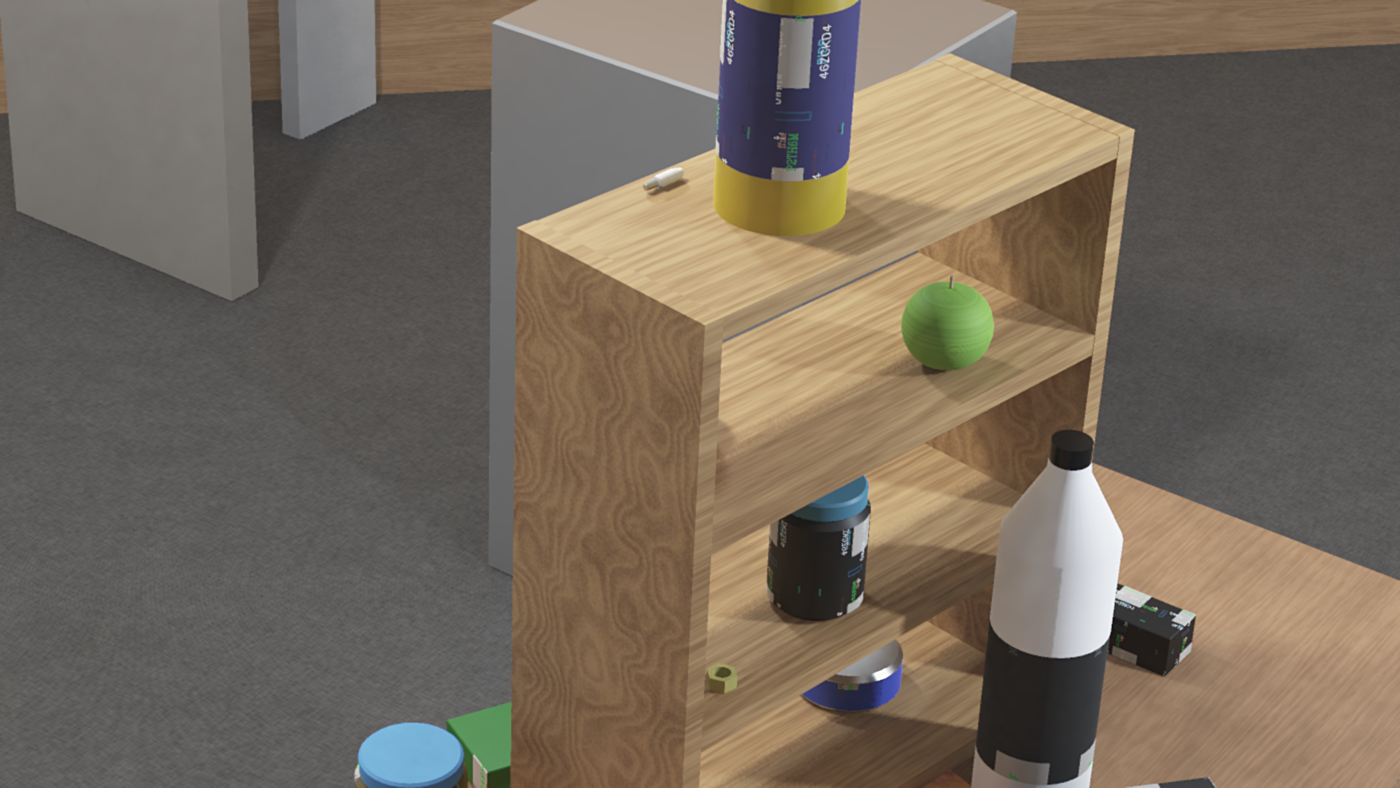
- Distance between the nut located at (721, 678) and point (1163, 405) please
(Unit: meters) No need to be exact.
= 2.4
- what depth is the bottle located at (1049, 628) at
(Unit: meters) No need to be exact.
= 2.1
- Farther one, the nut located at (721, 678) or point (950, 676)?
= point (950, 676)
- Find the depth of point (750, 725). (Unit: meters) No need to be exact.
= 2.3
- What is the distance between the camera and the plug located at (664, 179)? (Unit: meters) No need to be exact.
= 2.0
- what's the real distance the jar located at (821, 555) to point (1127, 145)
(Unit: meters) No need to be exact.
= 0.4
